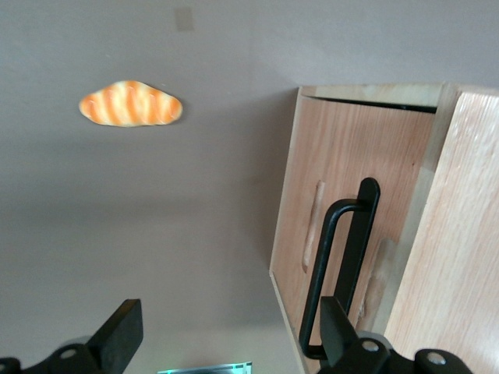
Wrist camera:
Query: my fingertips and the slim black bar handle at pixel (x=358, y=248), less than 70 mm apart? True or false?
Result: False.
